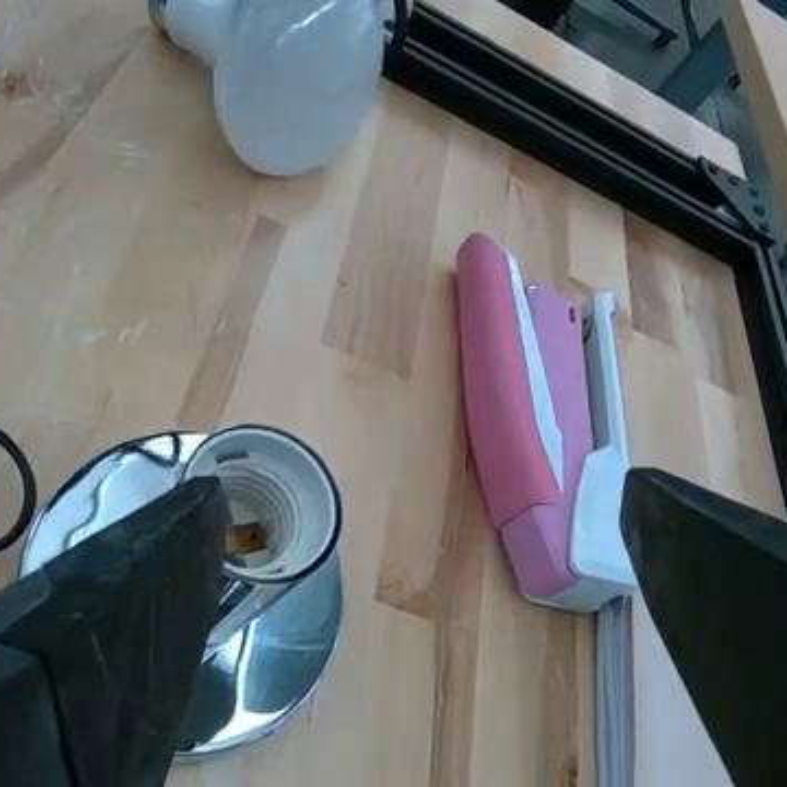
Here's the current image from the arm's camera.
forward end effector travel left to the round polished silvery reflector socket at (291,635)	82 mm.
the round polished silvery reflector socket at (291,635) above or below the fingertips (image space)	Below.
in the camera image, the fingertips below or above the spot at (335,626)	Above.
